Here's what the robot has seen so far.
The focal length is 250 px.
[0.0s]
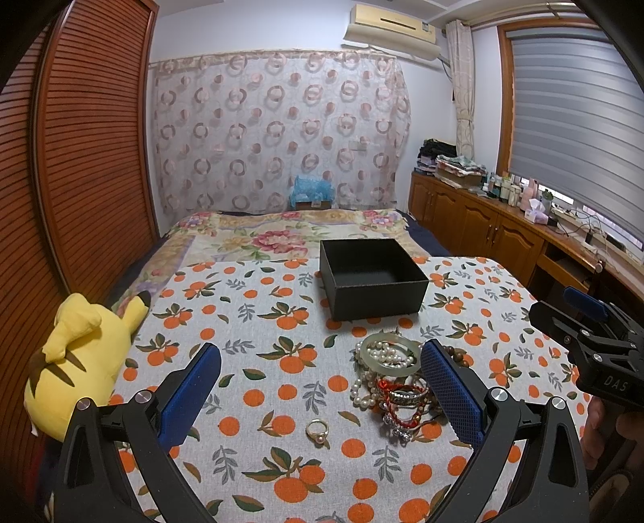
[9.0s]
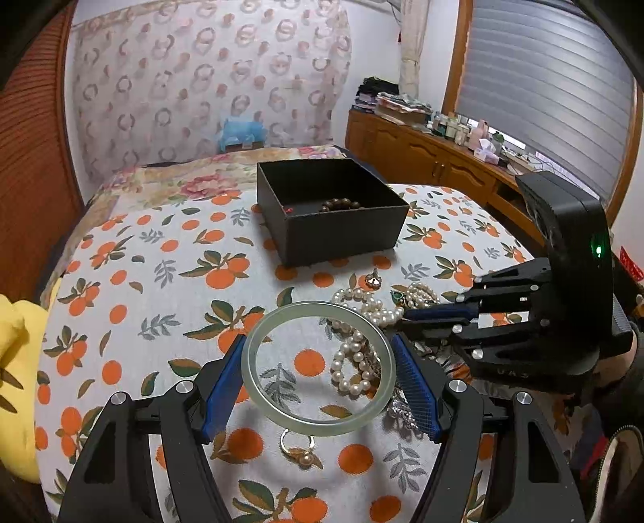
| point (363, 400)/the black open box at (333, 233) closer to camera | Point (363, 400). |
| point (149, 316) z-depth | 17 cm. |
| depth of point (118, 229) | 24 cm. |
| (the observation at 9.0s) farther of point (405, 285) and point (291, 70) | Point (291, 70). |
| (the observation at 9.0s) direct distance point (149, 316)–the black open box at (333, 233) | 18 cm. |
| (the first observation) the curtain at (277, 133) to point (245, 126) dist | 29 cm. |
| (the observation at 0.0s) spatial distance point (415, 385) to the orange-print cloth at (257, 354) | 18 cm. |
